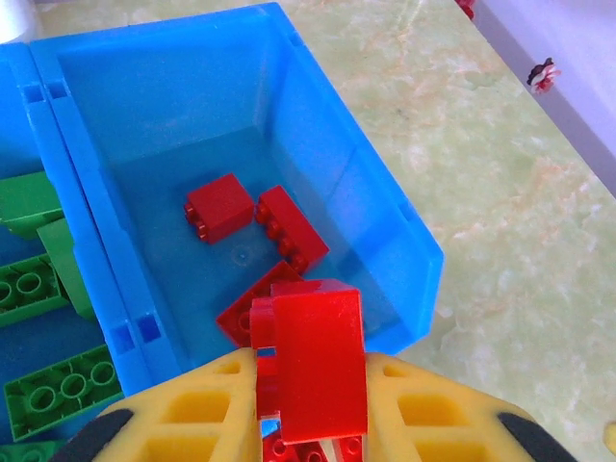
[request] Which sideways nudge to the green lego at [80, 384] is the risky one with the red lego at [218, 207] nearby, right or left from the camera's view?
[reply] right
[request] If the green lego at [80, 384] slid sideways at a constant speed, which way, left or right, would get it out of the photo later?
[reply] right
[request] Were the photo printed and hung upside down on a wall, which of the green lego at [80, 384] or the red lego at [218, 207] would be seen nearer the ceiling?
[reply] the green lego
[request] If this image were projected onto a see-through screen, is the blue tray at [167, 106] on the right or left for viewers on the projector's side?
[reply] left
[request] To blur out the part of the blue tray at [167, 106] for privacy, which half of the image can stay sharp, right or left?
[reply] right
